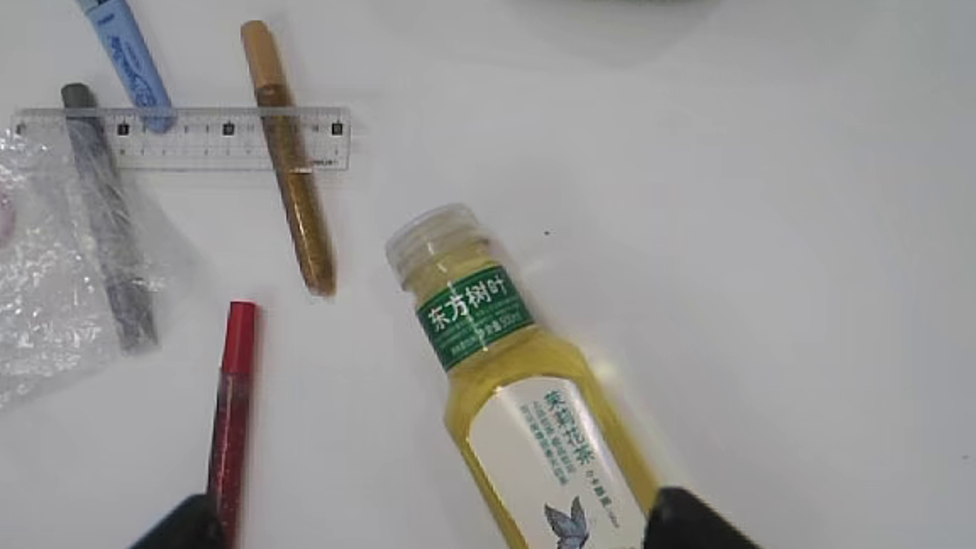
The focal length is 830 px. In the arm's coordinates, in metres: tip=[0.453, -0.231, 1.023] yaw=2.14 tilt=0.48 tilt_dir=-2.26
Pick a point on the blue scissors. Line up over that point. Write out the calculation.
Blue scissors: pixel (116, 24)
Spot straight below the gripper: (498, 423)
Gap right in the image ≈ -0.183 m
Gap up in the image ≈ 0.184 m
Image right, in the arm's axes = (cos(yaw), sin(yaw)) = (cos(2.14), sin(2.14)) = (-0.539, 0.842)
Image up, in the arm's axes = (-sin(yaw), cos(yaw)) = (-0.842, -0.539)
Move = gap right × image right + gap up × image up = -0.183 × (-0.539, 0.842) + 0.184 × (-0.842, -0.539) = (-0.056, -0.253) m
Goal = tip + move = (0.453, -0.231) + (-0.056, -0.253) = (0.397, -0.484) m
Length of the move = √((-0.056)² + (-0.253)²) = 0.259 m
Lined up before moving (within 0.02 m)? 0.259 ≥ 0.02, so no
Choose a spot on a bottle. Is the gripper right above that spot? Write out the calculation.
Bottle: pixel (566, 483)
Spot straight below the gripper: (498, 423)
Gap right in the image ≈ 0.025 m
Gap up in the image ≈ -0.021 m
Image right, in the arm's axes = (cos(yaw), sin(yaw)) = (cos(2.14), sin(2.14)) = (-0.539, 0.842)
Image up, in the arm's axes = (-sin(yaw), cos(yaw)) = (-0.842, -0.539)
Move = gap right × image right + gap up × image up = 0.025 × (-0.539, 0.842) + (-0.021) × (-0.842, -0.539) = (0.004, 0.032) m
Goal = tip + move = (0.453, -0.231) + (0.004, 0.032) = (0.457, -0.199) m
Length of the move = √(0.004² + 0.032²) = 0.032 m
Lined up (within 0.02 m)? 0.032 ≥ 0.02, so no
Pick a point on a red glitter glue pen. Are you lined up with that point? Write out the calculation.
Red glitter glue pen: pixel (236, 373)
Spot straight below the gripper: (498, 423)
Gap right in the image ≈ -0.118 m
Gap up in the image ≈ 0.018 m
Image right, in the arm's axes = (cos(yaw), sin(yaw)) = (cos(2.14), sin(2.14)) = (-0.539, 0.842)
Image up, in the arm's axes = (-sin(yaw), cos(yaw)) = (-0.842, -0.539)
Move = gap right × image right + gap up × image up = -0.118 × (-0.539, 0.842) + 0.018 × (-0.842, -0.539) = (0.048, -0.109) m
Goal = tip + move = (0.453, -0.231) + (0.048, -0.109) = (0.501, -0.340) m
Length of the move = √(0.048² + (-0.109)²) = 0.119 m
Lined up (within 0.02 m)? 0.119 ≥ 0.02, so no
